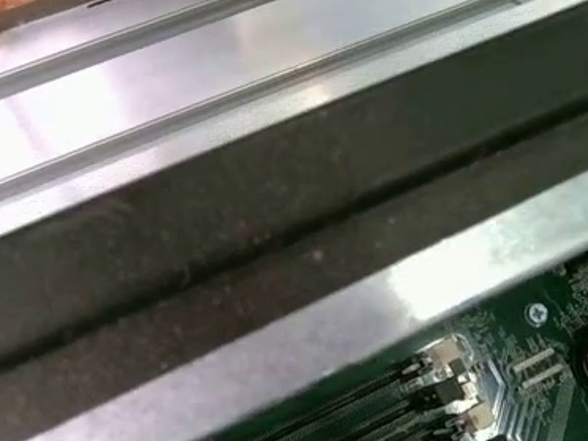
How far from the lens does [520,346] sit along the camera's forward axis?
19.7cm

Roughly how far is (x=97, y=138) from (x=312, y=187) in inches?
8.02

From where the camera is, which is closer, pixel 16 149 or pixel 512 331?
pixel 512 331

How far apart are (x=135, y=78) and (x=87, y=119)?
0.079ft

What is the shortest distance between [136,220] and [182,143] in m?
0.197

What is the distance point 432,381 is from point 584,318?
6.0 centimetres

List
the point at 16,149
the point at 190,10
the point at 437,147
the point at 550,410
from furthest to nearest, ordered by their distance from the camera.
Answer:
the point at 190,10, the point at 16,149, the point at 550,410, the point at 437,147

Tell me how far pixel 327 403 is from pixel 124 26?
163 mm

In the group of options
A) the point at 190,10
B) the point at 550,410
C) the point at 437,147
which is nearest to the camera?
the point at 437,147

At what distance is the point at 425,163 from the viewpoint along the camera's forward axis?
0.155 ft

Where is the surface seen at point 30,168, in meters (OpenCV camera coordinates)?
(-0.094, -0.018, 0.228)

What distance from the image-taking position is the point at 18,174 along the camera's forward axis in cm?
22.7

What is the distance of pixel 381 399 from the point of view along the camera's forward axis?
18.5 centimetres

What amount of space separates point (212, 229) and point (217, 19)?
0.226 metres

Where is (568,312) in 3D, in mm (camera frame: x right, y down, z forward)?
(91, 30, 202)

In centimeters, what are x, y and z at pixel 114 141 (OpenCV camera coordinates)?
(-6.6, -2.9, 23.4)

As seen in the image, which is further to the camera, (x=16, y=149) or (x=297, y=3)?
(x=297, y=3)

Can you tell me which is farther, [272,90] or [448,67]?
[272,90]

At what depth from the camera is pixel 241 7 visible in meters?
0.257

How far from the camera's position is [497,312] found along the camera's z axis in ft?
0.656

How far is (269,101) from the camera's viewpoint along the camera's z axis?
244 mm

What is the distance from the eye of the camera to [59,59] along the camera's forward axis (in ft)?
0.794

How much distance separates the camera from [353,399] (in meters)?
0.185
